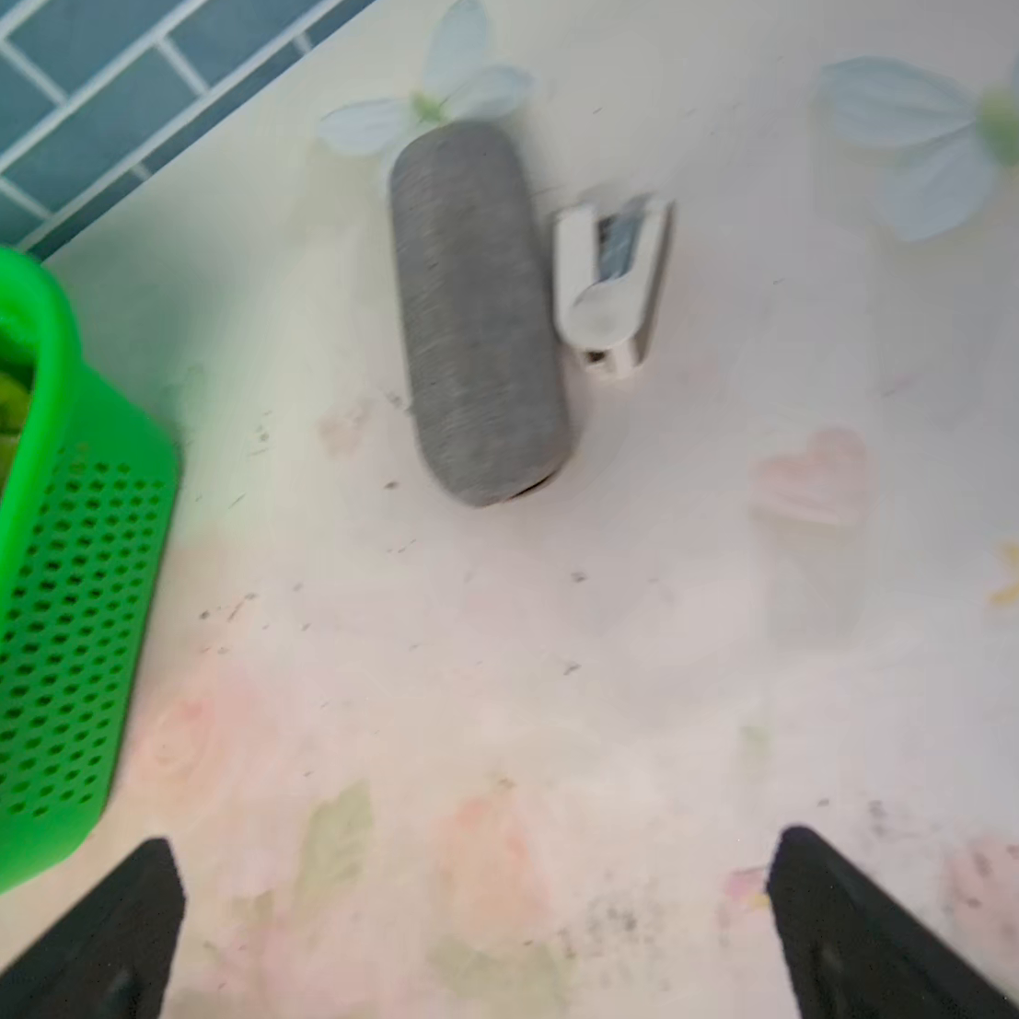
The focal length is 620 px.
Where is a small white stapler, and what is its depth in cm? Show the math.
Position in the image: (609, 250)
Endpoints: (554, 276), (655, 290)
Span in the image = √((655 − 554)² + (290 − 276)²) = 102 px
Actual span ≈ 3.8 cm
Depth = focal length × actual span ÷ span in the image = 620 × 3.8 ÷ 102 = 23.1 cm
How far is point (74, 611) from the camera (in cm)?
24.9
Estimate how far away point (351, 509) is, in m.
0.278
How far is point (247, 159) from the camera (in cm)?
36.0
